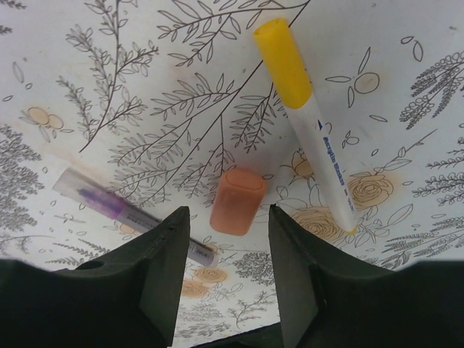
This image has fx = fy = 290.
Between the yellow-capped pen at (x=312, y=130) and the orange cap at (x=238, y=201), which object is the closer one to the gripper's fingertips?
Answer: the orange cap
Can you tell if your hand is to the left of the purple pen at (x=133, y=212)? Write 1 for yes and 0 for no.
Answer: 0
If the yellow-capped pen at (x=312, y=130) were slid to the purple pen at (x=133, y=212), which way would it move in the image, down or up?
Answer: down
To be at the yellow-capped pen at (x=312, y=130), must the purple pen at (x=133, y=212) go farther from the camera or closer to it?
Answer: closer
